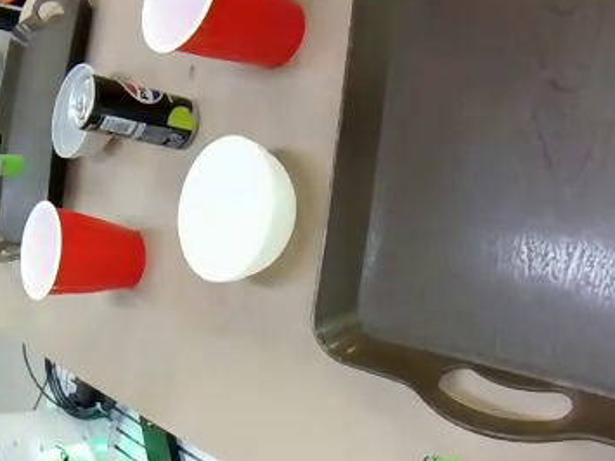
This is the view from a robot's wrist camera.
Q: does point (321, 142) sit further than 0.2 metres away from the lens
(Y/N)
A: Y.
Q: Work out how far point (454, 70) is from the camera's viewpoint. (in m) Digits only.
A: 0.399
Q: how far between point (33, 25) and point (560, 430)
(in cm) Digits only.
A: 94.6
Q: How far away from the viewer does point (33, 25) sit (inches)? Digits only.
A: 36.0
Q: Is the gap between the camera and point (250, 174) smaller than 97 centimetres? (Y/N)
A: Y.
